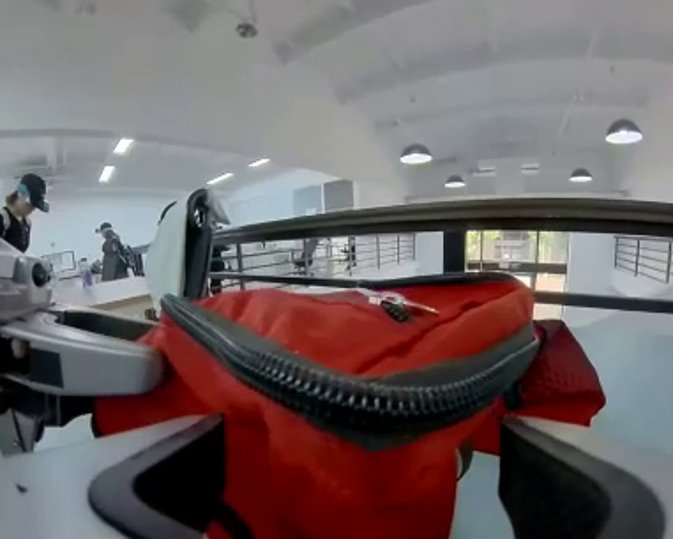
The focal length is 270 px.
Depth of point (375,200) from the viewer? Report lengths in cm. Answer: Approximately 660.9 centimetres.
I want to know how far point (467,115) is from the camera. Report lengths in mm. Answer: Close to 4647 millimetres.
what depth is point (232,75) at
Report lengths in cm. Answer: Roughly 318.2 centimetres from the viewpoint.
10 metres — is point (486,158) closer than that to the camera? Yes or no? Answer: yes
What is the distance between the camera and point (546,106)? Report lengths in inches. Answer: About 144.8 inches.
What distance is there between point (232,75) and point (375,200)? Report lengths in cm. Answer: 430.0 centimetres
